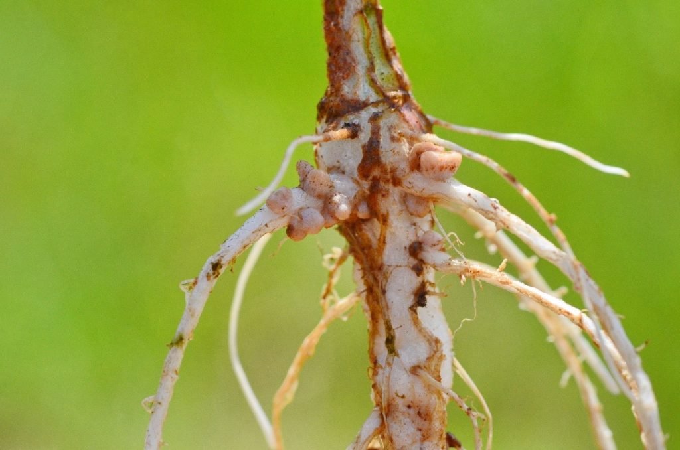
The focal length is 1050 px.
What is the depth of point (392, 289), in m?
0.12
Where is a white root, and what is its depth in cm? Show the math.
Position in the image: (535, 143)
Endpoints: (427, 117), (627, 171)
Apparent size = √((627 - 427)² + (171 - 117)²) = 207 px
Real size ≈ 2.3 cm
Depth = focal length · real size / apparent size = 1050 · 2.3 / 207 = 11.7 cm
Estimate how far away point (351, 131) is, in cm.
11.4
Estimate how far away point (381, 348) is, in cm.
11.7
